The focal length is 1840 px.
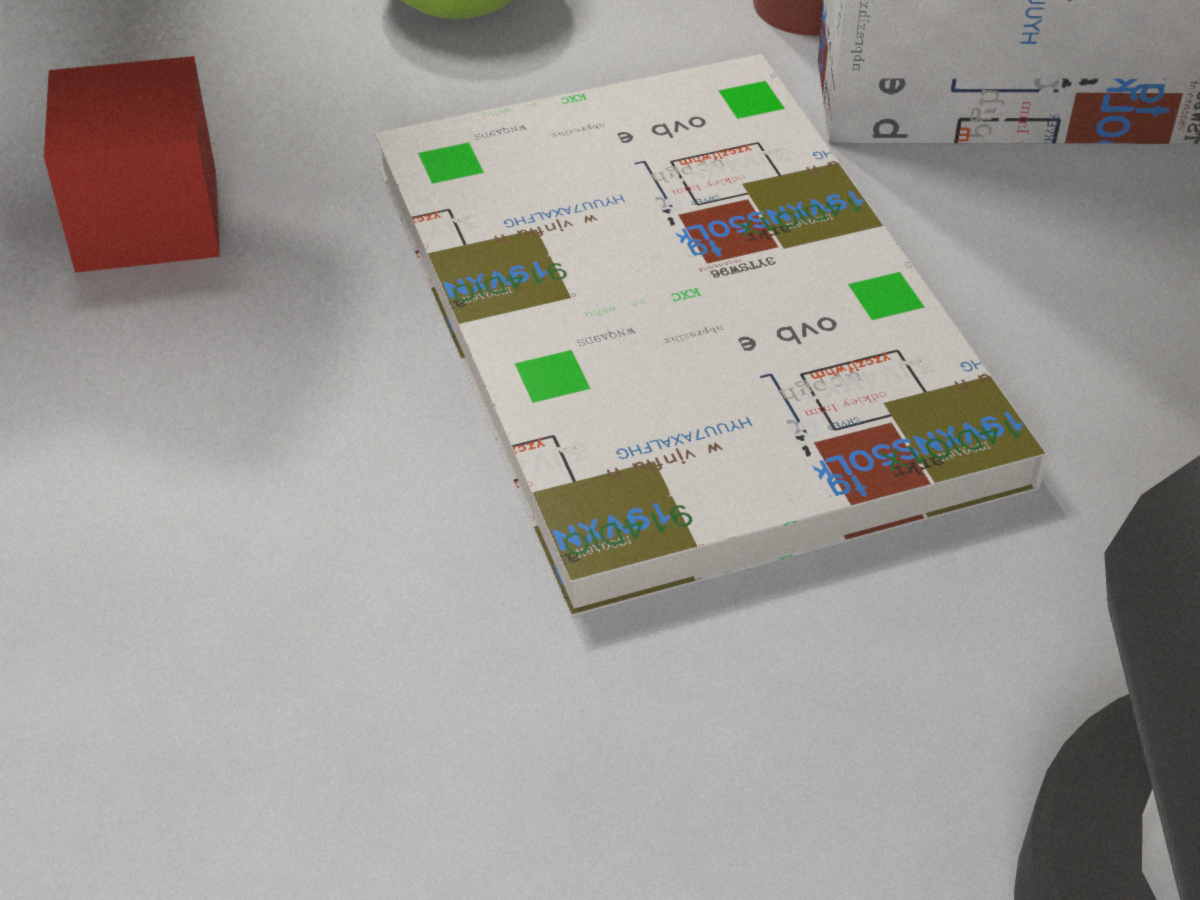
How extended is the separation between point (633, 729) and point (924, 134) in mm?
303

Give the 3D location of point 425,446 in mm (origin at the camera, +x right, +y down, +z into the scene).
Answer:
(-58, -1, 614)

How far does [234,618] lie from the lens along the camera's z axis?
1.848 feet

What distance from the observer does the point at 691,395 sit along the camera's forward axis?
60.6 centimetres

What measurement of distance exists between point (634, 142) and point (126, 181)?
0.618ft

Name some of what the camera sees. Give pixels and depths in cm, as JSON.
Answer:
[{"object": "book", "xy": [694, 331], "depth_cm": 62.7}]

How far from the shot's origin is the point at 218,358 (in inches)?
25.32

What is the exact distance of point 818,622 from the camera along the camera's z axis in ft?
1.84

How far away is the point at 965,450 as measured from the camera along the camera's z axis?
0.59 meters

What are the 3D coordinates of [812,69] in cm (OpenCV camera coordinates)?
(8.8, -15.8, 76.3)

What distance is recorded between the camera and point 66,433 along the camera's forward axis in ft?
2.03

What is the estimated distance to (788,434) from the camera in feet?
1.95

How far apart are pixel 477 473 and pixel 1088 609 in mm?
198

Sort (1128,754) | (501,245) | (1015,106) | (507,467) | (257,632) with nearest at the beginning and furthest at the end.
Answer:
(1128,754)
(257,632)
(507,467)
(501,245)
(1015,106)

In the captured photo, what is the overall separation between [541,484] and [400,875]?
135 millimetres

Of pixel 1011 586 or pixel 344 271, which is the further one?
pixel 344 271

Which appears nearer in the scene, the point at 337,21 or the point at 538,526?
the point at 538,526

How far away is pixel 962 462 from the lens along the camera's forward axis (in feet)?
1.92
